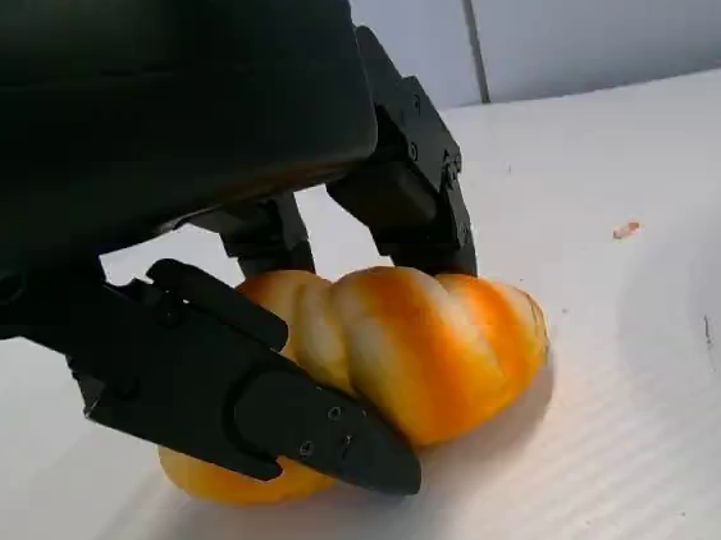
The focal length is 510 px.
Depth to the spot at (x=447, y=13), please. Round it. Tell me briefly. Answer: Roughly 42 centimeters from the viewpoint.
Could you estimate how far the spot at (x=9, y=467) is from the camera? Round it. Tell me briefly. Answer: The spot at (x=9, y=467) sits about 20 centimeters away.
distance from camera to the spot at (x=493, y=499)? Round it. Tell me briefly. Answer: 12 centimeters, roughly.
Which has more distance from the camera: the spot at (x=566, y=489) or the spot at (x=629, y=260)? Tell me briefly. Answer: The spot at (x=629, y=260) is deeper.
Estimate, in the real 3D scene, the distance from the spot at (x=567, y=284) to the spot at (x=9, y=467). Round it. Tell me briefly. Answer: Just about 23 centimeters.
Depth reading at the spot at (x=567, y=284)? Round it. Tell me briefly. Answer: That's 19 centimeters.
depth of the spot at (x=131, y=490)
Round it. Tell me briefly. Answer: 17 centimeters, roughly.
